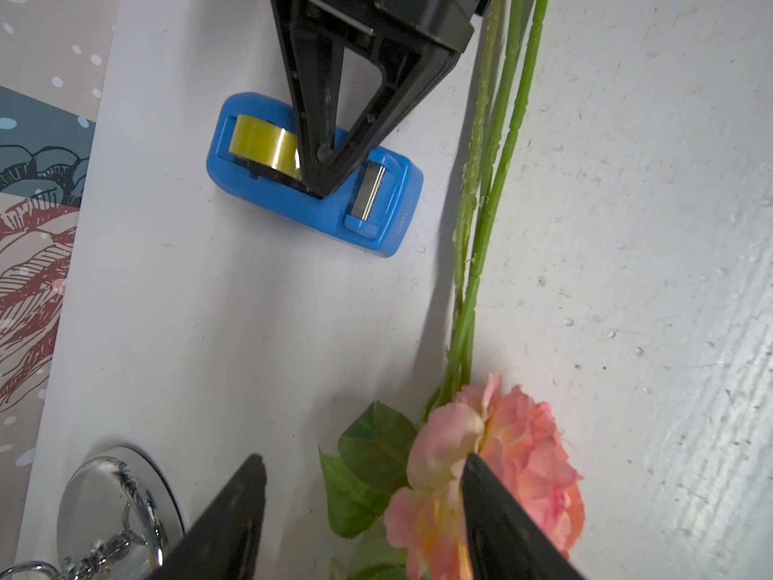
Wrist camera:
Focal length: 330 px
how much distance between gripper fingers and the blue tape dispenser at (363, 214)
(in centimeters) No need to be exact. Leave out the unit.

10

